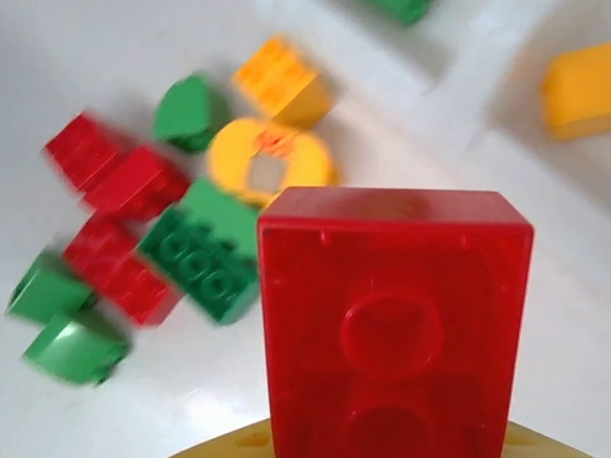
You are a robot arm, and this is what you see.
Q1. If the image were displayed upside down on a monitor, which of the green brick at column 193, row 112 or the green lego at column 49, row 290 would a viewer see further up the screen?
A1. The green lego.

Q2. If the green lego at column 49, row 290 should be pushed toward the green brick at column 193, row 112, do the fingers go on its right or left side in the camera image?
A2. Left.

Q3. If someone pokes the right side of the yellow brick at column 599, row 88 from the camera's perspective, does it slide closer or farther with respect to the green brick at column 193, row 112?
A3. Closer.

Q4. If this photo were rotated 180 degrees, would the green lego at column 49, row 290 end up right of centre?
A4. Yes.

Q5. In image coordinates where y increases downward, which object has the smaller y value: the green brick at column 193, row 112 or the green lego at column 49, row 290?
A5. The green brick.

